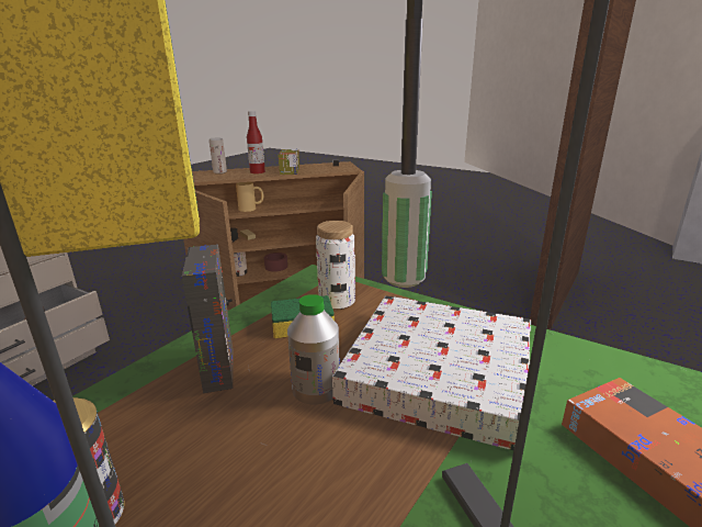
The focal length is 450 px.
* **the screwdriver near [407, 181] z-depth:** 220 millimetres.
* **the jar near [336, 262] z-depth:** 748 millimetres.
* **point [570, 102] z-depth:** 1645 millimetres.
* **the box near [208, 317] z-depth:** 551 millimetres.
